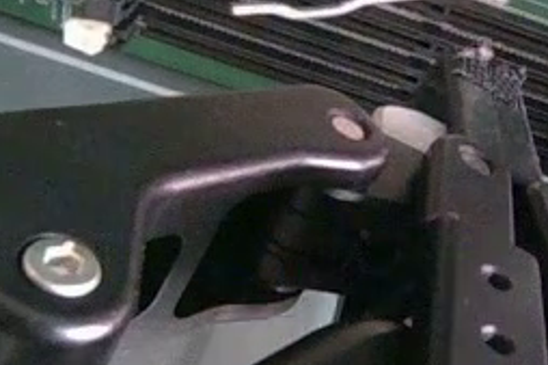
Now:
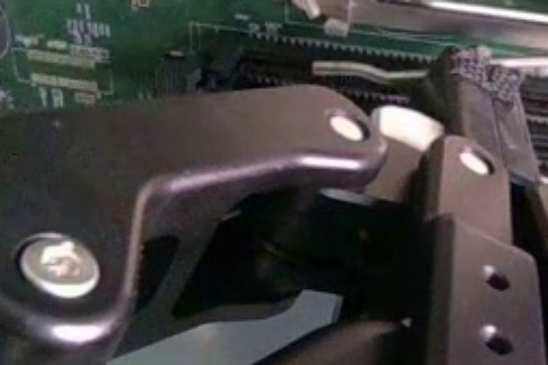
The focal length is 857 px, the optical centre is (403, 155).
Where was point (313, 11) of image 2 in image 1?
out of view
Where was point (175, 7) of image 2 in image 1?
out of view
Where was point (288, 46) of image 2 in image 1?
out of view
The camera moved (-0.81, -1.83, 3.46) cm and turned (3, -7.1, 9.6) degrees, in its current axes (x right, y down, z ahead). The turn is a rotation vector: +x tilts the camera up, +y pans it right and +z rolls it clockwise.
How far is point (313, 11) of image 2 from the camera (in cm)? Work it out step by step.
In image 1: out of view, so can't triangulate
Estimated depth ≈ 15.9 cm
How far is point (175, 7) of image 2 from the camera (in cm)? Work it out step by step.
In image 1: out of view, so can't triangulate
Estimated depth ≈ 16.8 cm
